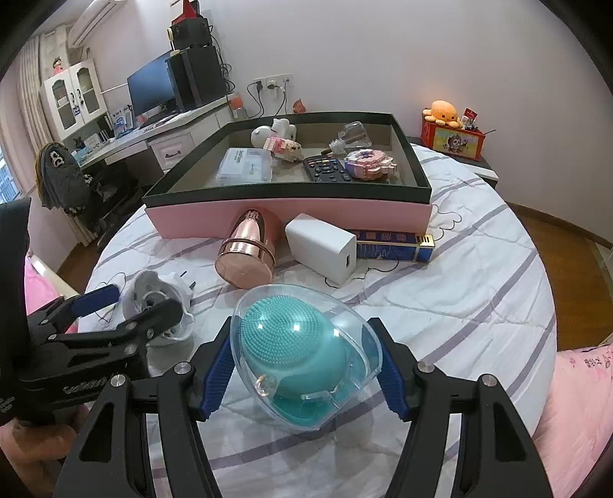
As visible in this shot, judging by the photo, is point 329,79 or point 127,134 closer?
point 329,79

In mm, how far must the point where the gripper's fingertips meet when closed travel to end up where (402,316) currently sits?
70

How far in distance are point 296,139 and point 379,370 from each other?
0.366 meters

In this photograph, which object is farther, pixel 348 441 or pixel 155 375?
pixel 155 375

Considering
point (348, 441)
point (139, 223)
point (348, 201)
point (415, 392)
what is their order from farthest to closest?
1. point (139, 223)
2. point (348, 201)
3. point (348, 441)
4. point (415, 392)

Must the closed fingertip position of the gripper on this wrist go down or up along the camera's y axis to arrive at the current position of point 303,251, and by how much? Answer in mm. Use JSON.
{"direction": "up", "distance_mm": 45}

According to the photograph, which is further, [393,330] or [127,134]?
[127,134]

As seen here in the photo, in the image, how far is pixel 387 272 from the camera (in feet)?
0.578

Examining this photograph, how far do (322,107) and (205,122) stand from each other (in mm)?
663

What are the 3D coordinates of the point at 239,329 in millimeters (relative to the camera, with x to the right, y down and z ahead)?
(-27, 29, 98)

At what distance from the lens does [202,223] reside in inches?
8.51

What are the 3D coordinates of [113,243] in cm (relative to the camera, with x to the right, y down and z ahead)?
(-27.2, -2.7, 26.1)

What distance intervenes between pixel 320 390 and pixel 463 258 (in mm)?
168

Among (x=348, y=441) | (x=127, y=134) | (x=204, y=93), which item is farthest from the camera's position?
(x=127, y=134)

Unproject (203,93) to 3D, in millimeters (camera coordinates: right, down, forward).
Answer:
(-531, -904, 943)

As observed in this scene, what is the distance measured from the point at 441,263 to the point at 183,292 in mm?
207

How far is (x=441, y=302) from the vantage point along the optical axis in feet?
0.490

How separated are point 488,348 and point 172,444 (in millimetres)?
180

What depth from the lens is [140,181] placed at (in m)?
1.957

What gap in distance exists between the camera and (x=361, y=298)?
16.5 centimetres

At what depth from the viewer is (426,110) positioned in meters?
0.897

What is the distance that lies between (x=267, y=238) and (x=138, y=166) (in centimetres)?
247.3

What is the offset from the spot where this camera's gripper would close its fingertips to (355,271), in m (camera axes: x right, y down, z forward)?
(0.040, -0.029, 0.053)

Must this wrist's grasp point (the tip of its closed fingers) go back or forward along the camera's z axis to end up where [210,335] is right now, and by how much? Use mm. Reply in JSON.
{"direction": "forward", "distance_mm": 29}

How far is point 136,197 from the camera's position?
1643 mm

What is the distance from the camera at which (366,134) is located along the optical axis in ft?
0.932

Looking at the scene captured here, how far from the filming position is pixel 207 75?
0.917 meters
